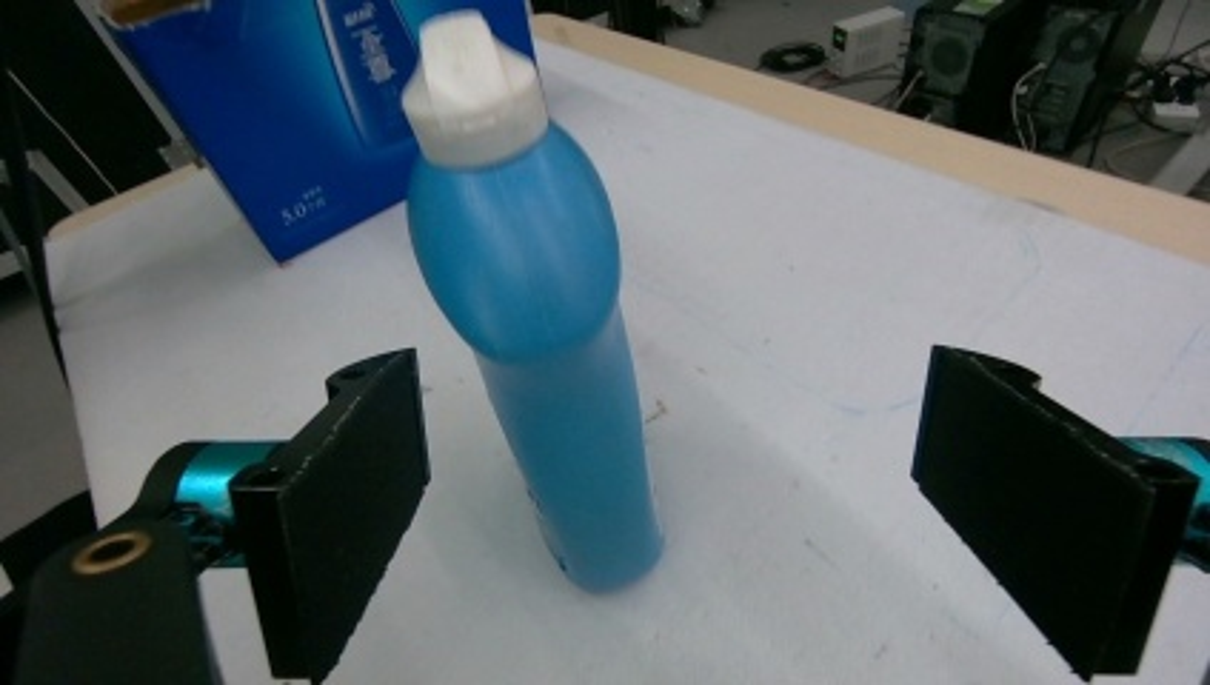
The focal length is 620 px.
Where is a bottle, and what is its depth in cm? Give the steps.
Location: (509, 215)
Edges: (459, 334), (617, 260)
Apparent size = √((617 − 459)² + (334 − 260)²) = 174 px
Real size ≈ 4.1 cm
Distance from the camera = focal length × real size / apparent size = 620 × 4.1 / 174 = 14.6 cm
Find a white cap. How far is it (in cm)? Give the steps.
Location: (472, 92)
Edges: (409, 116), (529, 61)
Apparent size = √((529 − 409)² + (116 − 61)²) = 132 px
Real size ≈ 3.0 cm
Distance from the camera = focal length × real size / apparent size = 620 × 3.0 / 132 = 14.1 cm
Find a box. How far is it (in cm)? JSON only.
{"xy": [278, 75], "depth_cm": 38.4}
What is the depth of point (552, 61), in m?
0.64
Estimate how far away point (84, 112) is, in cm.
125.5
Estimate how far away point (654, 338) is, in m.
0.34
